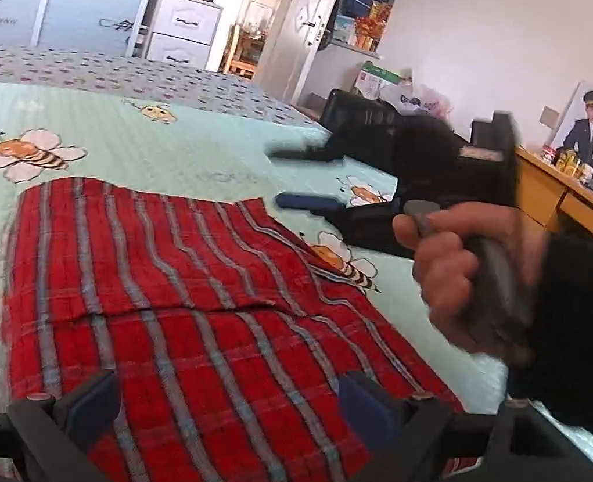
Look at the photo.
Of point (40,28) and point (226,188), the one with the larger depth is point (40,28).
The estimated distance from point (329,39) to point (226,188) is 2.44 metres.
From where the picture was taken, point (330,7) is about 2.39 metres away.
